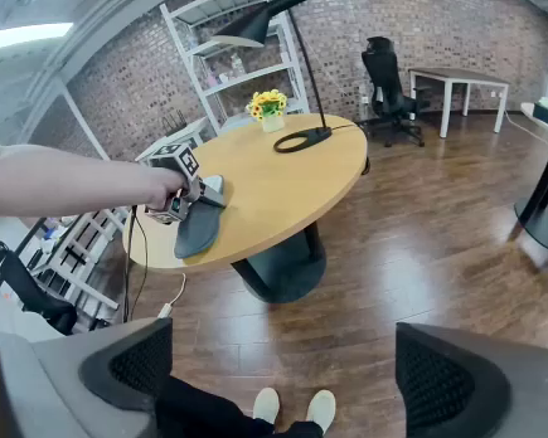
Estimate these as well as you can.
Operator: Estimate how far the spot at x=216, y=64 lies from the spot at x=410, y=280 in the physical scene.
A) 2.96 m
B) 0.30 m
C) 0.64 m
D) 1.38 m
Robot: A
Operator: I want to know how far the spot at x=176, y=106 is from the camera.
A) 1.16 m
B) 2.50 m
Robot: B
Operator: The spot at x=399, y=308: how much farther than the spot at x=310, y=397?
A) 0.05 m
B) 0.15 m
C) 0.10 m
D) 0.07 m
Robot: B
Operator: how far the spot at x=399, y=308 from the spot at x=310, y=397
A) 0.66 m
B) 1.12 m
Robot: A
